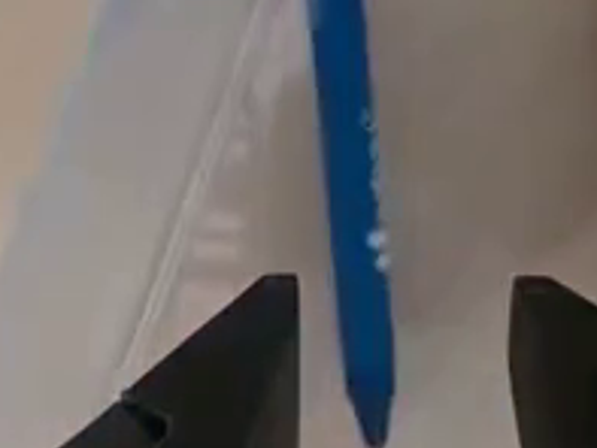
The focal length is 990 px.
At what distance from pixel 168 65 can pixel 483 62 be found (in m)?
0.047

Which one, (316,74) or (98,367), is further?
(98,367)

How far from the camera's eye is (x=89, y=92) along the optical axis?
0.149m

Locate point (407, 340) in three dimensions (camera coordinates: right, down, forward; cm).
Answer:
(1.7, 1.8, 15.3)

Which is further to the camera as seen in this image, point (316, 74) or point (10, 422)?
point (10, 422)

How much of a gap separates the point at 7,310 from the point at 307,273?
0.048 m

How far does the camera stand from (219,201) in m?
0.151

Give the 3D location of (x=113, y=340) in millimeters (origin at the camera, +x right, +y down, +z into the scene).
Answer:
(-29, 18, 158)

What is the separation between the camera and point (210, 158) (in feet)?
0.490

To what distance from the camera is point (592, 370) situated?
0.083 meters

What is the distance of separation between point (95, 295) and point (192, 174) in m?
0.025

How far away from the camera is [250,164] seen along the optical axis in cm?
14.9

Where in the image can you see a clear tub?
(119, 171)

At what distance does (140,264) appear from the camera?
0.155 meters

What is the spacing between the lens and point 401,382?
0.155 meters

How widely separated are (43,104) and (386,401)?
69 millimetres

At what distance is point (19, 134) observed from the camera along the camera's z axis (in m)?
0.151
